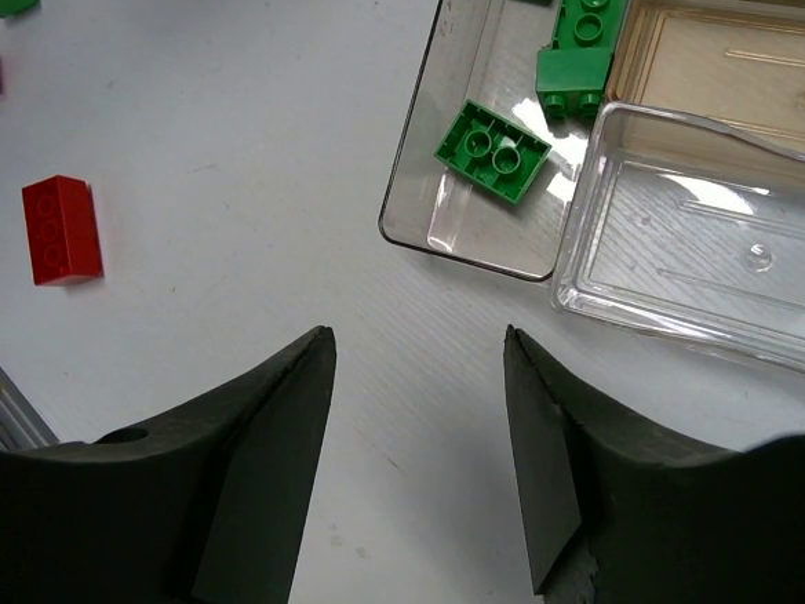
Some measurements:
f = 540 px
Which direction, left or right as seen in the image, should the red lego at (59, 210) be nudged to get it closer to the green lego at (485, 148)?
right

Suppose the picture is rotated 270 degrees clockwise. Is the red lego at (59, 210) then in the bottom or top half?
bottom

